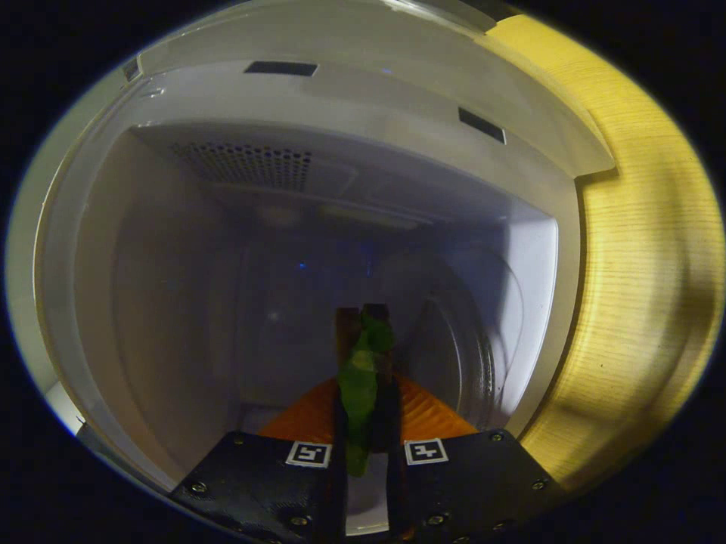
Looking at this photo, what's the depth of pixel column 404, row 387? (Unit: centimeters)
11.3
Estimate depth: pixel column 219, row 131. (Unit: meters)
0.066
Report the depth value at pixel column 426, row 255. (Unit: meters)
0.197
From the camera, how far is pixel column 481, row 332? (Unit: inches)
5.3
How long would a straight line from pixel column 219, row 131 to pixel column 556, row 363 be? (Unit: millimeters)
209
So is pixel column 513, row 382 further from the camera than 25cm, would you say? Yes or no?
No
